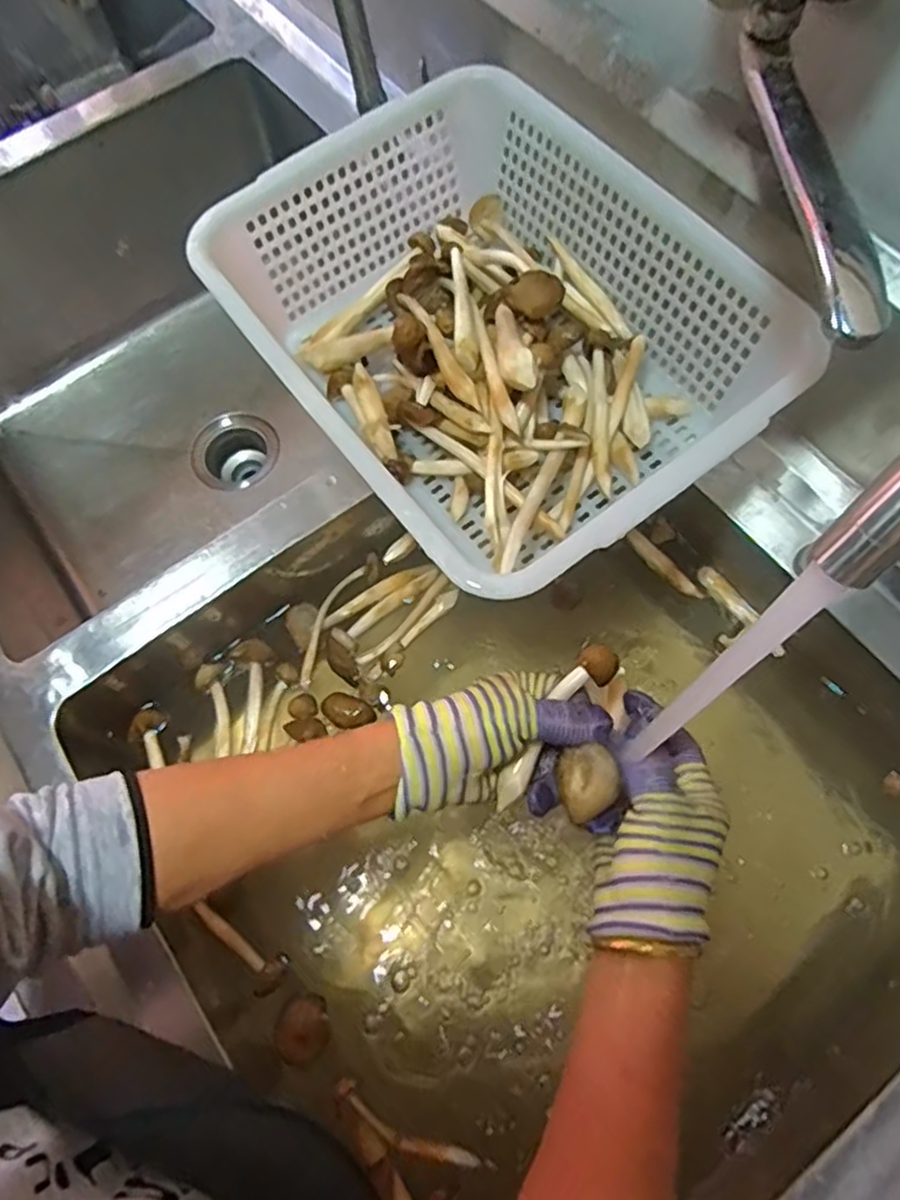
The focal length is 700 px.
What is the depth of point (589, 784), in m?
0.38
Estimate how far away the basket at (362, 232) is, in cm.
52.9
